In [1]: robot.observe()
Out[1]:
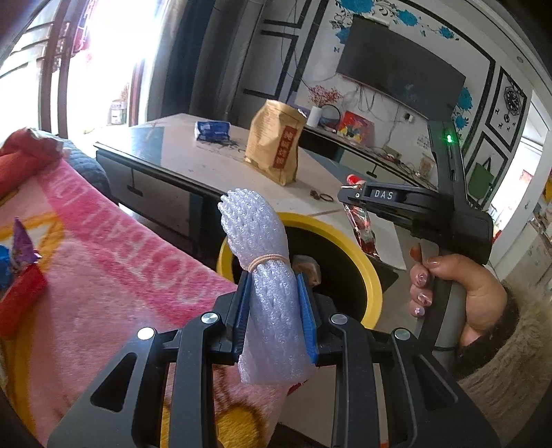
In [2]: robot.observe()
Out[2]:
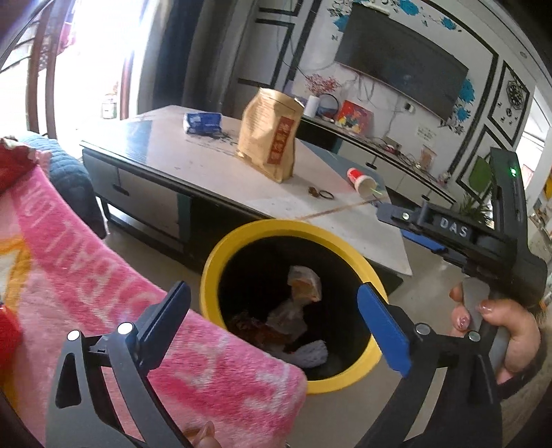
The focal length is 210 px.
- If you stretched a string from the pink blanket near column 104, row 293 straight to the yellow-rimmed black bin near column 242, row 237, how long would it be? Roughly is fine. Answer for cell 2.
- About 0.21m apart.
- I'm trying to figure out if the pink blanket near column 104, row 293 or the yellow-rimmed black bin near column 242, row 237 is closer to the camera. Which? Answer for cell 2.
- Looks like the pink blanket.
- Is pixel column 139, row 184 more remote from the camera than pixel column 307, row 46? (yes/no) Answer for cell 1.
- no
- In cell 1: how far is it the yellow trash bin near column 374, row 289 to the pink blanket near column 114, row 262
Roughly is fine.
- Roughly 0.38m.
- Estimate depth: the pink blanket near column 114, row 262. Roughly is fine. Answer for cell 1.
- About 0.17m.
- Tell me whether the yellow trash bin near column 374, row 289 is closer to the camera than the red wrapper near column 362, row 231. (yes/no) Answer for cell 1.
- no
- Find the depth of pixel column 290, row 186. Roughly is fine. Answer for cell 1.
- Roughly 0.71m from the viewpoint.
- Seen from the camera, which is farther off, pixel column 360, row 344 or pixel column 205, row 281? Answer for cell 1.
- Pixel column 205, row 281 is further.
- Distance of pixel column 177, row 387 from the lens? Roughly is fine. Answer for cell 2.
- Pixel column 177, row 387 sits about 0.11m away.
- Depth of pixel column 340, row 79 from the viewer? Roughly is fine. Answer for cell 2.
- Roughly 1.59m.
